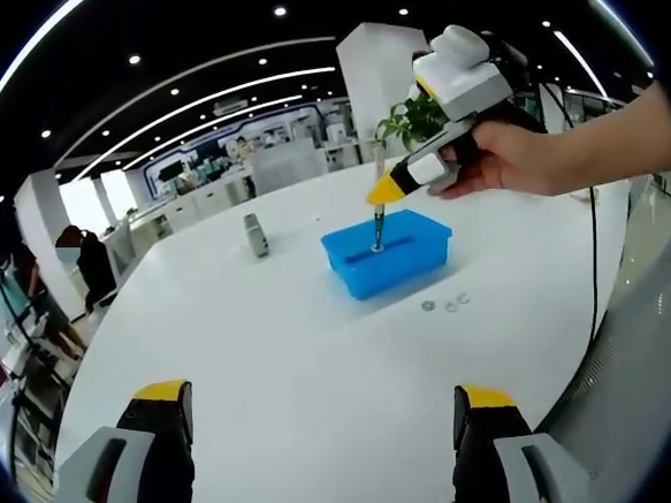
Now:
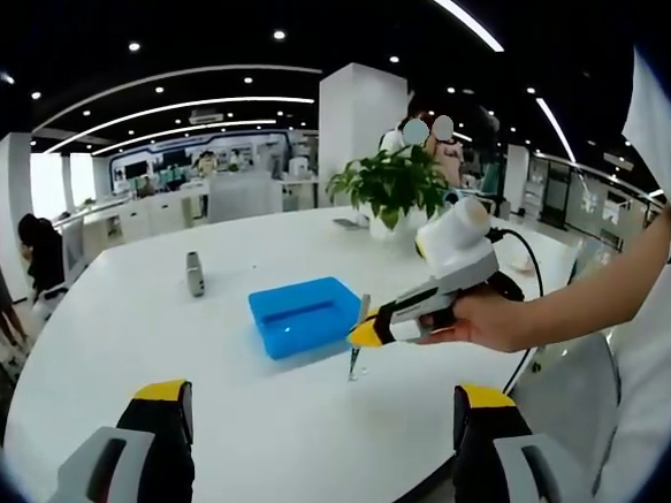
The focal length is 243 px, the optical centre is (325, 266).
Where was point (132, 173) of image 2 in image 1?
[169, 175]
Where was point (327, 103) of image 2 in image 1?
[349, 66]
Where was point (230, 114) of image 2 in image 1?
[254, 98]
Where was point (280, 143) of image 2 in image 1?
[311, 115]
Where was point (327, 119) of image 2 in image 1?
[353, 82]
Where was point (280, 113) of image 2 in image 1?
[304, 87]
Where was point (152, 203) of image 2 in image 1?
[196, 195]
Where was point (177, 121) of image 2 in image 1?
[202, 117]
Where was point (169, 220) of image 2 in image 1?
[217, 206]
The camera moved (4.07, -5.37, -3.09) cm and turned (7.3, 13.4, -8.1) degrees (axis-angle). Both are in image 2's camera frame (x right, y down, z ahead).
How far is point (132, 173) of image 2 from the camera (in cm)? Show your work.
Match in image 1: (169, 175)
Lens distortion: too large to triangulate
Depth ≈ 375.0 cm
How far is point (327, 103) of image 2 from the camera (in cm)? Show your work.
Match in image 1: (349, 66)
Lens distortion: too large to triangulate
Depth ≈ 328.0 cm
